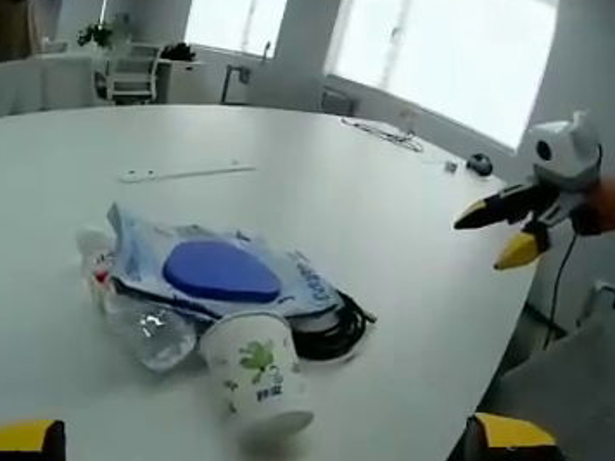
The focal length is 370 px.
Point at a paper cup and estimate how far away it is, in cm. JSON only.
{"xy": [249, 354], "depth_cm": 24.0}
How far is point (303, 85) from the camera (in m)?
1.872
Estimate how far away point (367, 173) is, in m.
0.919
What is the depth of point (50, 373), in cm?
24.5
